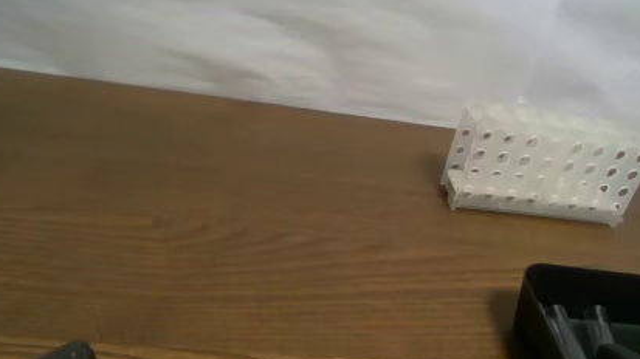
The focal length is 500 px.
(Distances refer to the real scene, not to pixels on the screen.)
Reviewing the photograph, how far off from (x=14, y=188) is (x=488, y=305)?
0.381 metres

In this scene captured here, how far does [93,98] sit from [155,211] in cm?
22.9

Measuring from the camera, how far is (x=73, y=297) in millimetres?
320

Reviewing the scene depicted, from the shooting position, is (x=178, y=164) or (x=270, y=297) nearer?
(x=270, y=297)

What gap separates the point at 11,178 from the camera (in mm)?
417

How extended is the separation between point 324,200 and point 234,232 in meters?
0.095

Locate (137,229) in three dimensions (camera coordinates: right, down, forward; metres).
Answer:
(-0.138, 0.038, 0.385)

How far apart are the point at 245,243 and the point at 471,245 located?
19.3 cm

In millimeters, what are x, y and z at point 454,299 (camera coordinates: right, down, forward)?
(100, 89, 365)

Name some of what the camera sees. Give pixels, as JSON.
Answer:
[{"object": "tray", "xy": [553, 314]}]

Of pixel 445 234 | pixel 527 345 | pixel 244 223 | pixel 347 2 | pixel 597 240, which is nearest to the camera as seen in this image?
pixel 527 345

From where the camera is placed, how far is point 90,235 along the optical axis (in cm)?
37.1

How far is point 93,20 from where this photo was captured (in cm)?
57.9

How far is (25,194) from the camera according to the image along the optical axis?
0.404 metres

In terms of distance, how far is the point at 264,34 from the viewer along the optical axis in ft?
1.927

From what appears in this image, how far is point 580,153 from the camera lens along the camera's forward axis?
1.476 feet

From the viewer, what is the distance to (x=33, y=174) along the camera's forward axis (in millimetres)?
428

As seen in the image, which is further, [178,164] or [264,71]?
[264,71]
